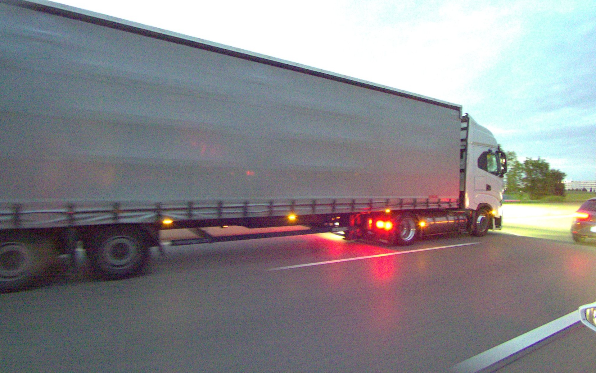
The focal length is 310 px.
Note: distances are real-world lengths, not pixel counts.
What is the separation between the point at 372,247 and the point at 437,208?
2.58 meters

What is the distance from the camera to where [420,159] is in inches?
333

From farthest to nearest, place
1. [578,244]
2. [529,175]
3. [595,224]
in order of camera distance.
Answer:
[529,175] > [578,244] > [595,224]

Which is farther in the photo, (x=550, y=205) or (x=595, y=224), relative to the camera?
(x=550, y=205)

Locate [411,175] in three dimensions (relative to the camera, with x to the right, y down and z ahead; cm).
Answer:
(298, -35, 821)

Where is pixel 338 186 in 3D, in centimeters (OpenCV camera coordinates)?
(89, -4, 701)

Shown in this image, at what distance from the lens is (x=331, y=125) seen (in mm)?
6893

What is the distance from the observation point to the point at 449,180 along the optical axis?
919 cm

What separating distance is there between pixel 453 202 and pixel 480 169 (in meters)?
1.57

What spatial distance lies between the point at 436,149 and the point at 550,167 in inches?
3381

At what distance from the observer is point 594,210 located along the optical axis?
7.73m

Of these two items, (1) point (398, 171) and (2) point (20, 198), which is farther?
(1) point (398, 171)

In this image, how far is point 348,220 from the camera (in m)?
7.35

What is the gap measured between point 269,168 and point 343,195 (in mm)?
1881

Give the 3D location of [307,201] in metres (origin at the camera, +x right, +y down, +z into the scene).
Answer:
(0.15, 0.26, 6.58)

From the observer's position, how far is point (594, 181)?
300 inches

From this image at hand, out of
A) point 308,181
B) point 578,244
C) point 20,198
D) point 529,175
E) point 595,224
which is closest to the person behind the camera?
point 20,198

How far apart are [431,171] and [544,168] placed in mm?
75497

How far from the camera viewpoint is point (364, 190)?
7.32 metres

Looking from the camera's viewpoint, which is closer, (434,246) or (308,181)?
(308,181)

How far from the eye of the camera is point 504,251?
25.3 ft

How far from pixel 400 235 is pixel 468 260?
2042 mm

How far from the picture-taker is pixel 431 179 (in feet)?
30.7
